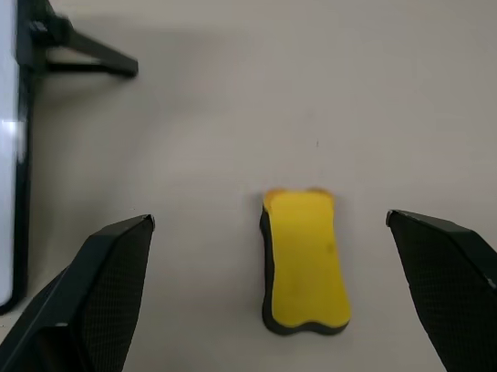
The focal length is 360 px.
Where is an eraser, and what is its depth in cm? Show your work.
Position in the image: (303, 260)
Endpoints: (303, 190), (306, 330)
Span in the image = sqrt((306 - 303)**2 + (330 - 190)**2) = 140 px
Physical span ~ 7.1 cm
Distance = focal length * physical span / span in the image = 360 * 7.1 / 140 = 18.3 cm
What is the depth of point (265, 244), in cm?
18.9
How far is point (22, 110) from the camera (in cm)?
15.4
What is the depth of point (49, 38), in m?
0.156
